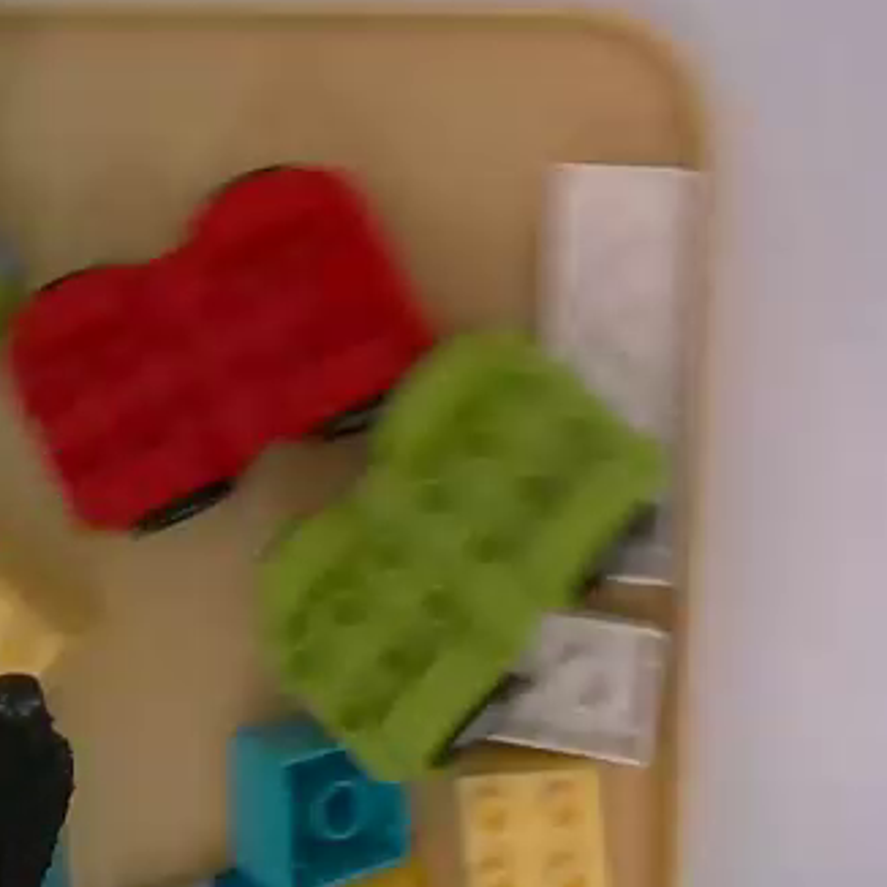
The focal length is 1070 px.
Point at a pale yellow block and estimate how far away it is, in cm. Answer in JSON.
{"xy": [531, 823], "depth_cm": 23.8}
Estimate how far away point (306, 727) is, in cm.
25.3
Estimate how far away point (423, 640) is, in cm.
23.0
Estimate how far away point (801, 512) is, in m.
0.256
